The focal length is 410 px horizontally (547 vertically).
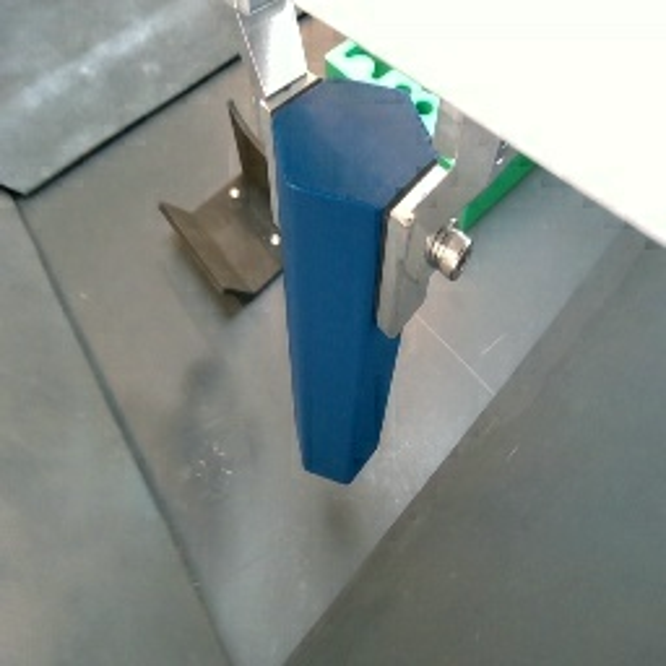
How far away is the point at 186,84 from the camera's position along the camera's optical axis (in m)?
0.555

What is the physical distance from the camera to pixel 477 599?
209 millimetres

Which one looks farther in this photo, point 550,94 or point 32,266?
point 32,266

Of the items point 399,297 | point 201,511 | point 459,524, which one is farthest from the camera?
point 201,511

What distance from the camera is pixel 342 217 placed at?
0.111m

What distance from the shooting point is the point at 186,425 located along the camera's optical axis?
1.142ft

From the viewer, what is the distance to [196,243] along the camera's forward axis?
395mm

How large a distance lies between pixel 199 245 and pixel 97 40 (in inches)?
11.86

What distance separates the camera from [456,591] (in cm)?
22.0

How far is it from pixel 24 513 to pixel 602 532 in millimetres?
332

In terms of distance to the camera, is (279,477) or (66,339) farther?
(66,339)

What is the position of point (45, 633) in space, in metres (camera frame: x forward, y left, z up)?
(0.222, 0.154, -0.124)

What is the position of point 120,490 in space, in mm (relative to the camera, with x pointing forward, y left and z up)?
(301, 153, -88)

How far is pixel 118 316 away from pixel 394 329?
35.6 cm

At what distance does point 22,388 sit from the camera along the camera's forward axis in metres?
0.315

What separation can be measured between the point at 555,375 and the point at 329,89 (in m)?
0.251

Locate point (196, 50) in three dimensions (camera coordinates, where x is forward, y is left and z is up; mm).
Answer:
(559, 179, 294)

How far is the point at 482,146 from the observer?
0.092 m

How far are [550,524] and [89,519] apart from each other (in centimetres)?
28.8

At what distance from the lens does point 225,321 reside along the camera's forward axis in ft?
1.283

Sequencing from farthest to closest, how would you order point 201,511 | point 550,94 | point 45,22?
point 45,22 → point 201,511 → point 550,94

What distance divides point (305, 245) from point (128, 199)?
433mm

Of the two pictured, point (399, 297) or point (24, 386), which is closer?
point (399, 297)
